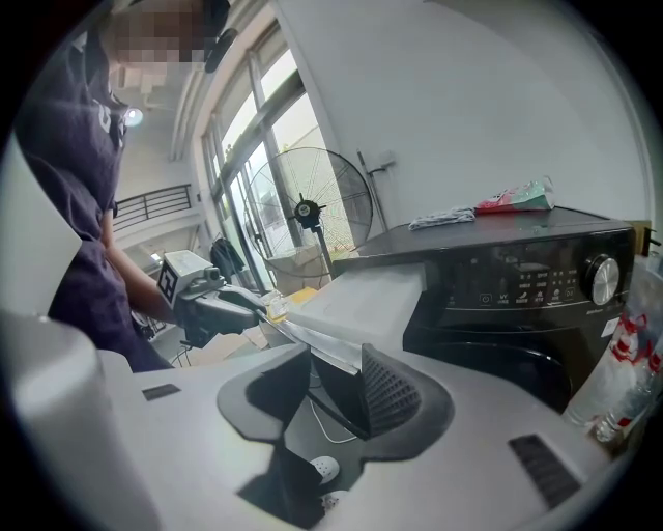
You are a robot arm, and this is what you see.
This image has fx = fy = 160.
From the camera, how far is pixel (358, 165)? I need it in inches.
Estimated at 38.1 in.
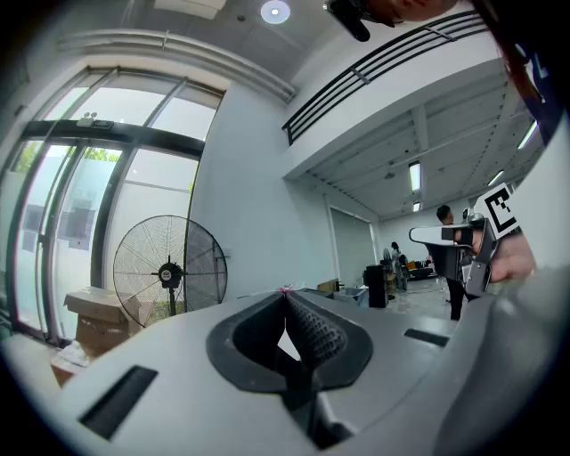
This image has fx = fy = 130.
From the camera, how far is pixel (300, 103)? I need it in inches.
Estimated at 100.2 in.
